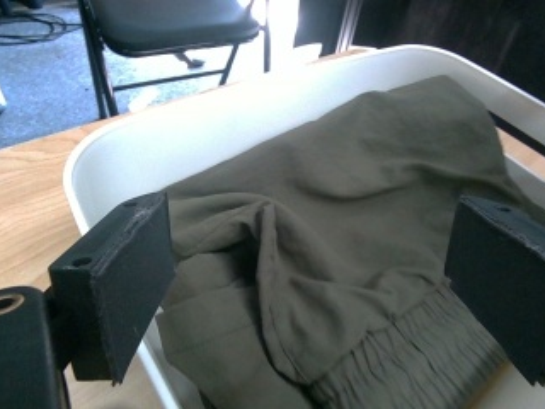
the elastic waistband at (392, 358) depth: 0.169 metres
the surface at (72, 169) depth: 0.156 metres
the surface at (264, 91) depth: 0.220 metres
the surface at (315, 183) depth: 0.243 metres
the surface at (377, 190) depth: 0.250 metres
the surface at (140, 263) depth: 0.081 metres
